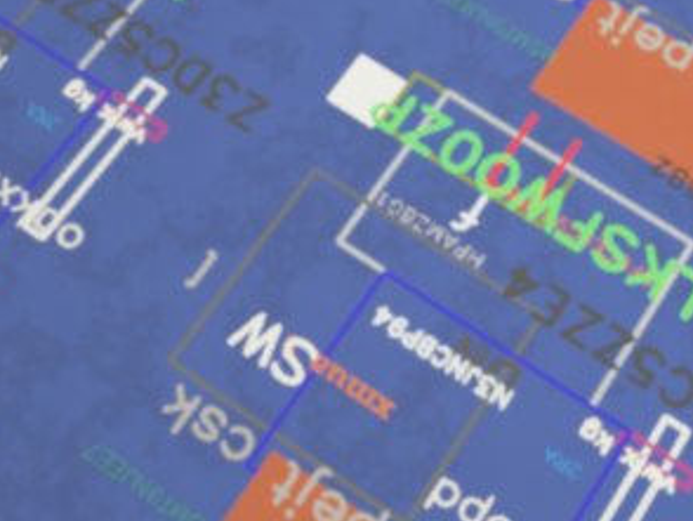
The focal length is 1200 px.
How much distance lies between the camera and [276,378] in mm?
414

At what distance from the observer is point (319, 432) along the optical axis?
16.11 inches

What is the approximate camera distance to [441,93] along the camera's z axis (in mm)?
462

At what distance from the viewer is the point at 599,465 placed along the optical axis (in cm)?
41.7

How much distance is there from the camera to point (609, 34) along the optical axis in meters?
0.480
